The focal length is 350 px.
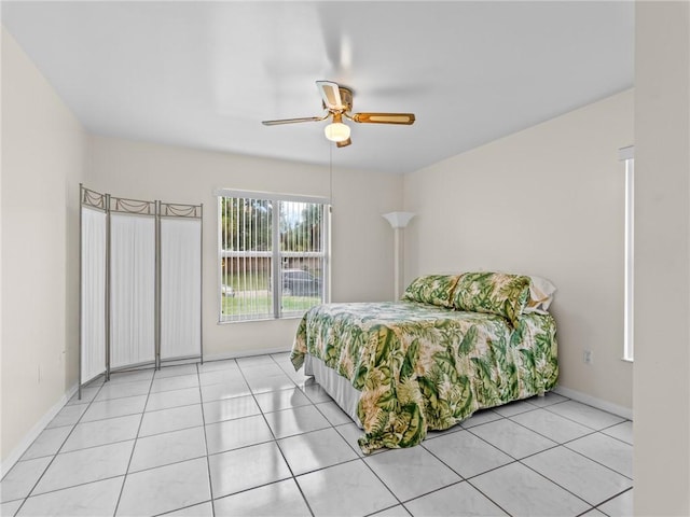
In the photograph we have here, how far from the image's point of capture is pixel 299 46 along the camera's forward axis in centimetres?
216

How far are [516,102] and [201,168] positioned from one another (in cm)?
340

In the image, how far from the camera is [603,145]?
2861 millimetres

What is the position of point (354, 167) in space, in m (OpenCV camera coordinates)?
(0.13, -1.30, 4.96)

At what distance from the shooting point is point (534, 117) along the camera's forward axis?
128 inches

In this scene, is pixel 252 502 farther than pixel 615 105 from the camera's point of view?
No

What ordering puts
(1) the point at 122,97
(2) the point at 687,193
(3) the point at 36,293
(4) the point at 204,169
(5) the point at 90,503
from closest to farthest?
(2) the point at 687,193 < (5) the point at 90,503 < (3) the point at 36,293 < (1) the point at 122,97 < (4) the point at 204,169

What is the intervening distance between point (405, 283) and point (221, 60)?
383 cm

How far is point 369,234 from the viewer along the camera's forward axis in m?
5.21

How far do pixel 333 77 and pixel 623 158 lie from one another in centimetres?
230

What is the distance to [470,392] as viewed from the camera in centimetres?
260

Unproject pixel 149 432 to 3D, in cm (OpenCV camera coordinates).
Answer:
(-138, 123, 246)

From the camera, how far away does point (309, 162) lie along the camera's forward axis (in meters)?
4.66

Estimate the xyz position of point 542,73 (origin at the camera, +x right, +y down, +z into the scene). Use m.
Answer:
(1.41, -1.32, 2.48)

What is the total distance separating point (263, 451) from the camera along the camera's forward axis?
222cm

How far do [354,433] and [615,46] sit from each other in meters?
3.02

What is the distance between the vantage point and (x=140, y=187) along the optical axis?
12.7 ft

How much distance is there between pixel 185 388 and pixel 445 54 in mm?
3515

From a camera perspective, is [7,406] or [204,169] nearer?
[7,406]

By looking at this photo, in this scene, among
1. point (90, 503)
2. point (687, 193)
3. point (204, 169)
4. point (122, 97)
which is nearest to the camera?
point (687, 193)

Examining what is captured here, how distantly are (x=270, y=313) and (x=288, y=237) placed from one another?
104cm

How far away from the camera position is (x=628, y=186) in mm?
2701

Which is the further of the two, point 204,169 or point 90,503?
point 204,169
